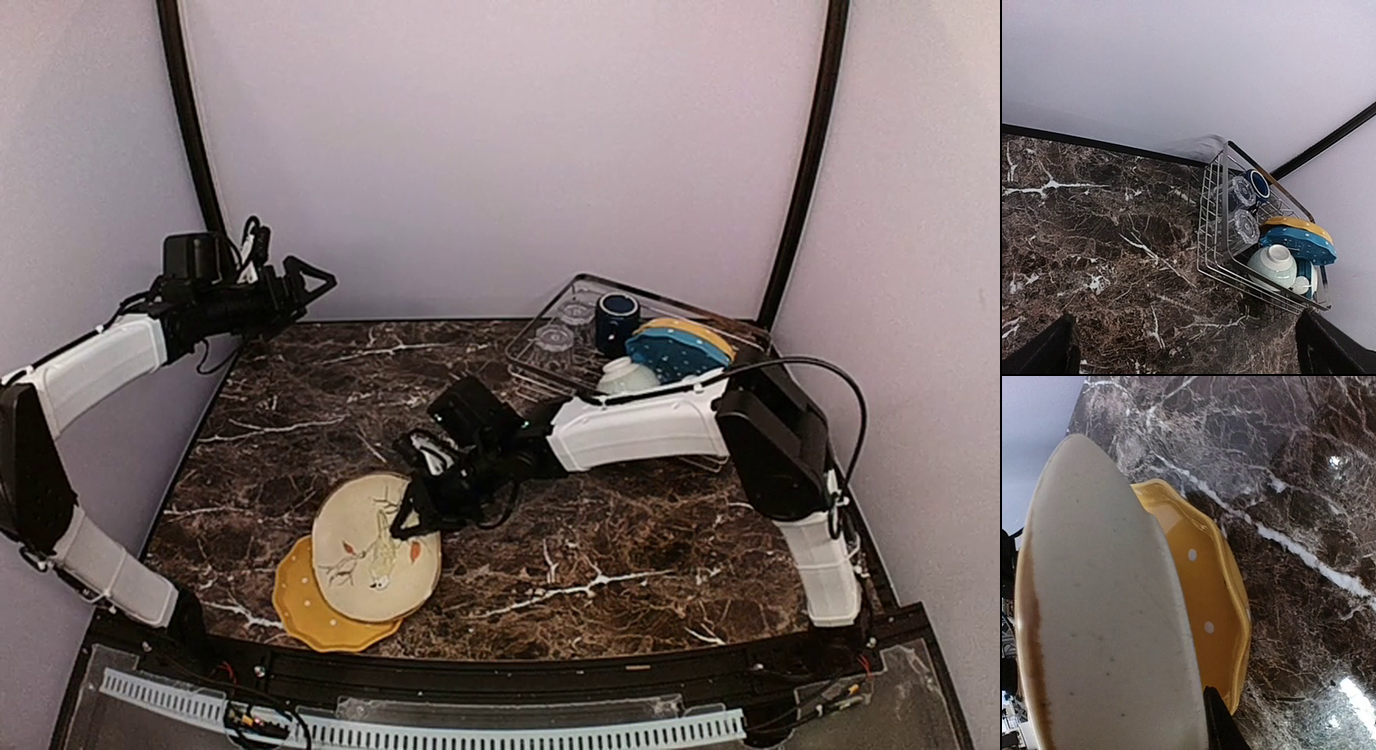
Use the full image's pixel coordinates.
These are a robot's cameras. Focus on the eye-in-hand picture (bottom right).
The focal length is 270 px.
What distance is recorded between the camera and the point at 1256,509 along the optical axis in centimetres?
13.7

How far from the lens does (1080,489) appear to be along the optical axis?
0.067m

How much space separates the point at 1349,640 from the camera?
10.4 centimetres

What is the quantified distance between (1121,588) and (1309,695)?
11.4 centimetres

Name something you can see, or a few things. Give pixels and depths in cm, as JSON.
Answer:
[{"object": "yellow plate", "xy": [1204, 587], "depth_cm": 14.9}]

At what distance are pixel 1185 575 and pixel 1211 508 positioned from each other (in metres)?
0.044

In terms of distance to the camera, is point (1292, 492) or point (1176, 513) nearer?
point (1292, 492)

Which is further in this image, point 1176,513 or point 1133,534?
point 1176,513

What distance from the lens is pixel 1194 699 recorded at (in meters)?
0.063

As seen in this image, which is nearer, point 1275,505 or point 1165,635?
point 1165,635

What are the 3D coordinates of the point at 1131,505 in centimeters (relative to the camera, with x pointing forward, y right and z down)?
(8.0, -1.8, -1.8)

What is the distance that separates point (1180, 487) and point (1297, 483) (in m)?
0.085

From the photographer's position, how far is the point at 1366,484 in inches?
3.75

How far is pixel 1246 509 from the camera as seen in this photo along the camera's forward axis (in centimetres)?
14.2

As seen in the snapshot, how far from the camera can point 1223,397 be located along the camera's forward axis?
0.480 ft

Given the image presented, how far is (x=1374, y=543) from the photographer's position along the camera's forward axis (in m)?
0.095

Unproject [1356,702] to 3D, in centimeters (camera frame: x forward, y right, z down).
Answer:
(9.8, 8.0, 6.6)

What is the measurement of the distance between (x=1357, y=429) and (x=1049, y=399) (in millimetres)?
439
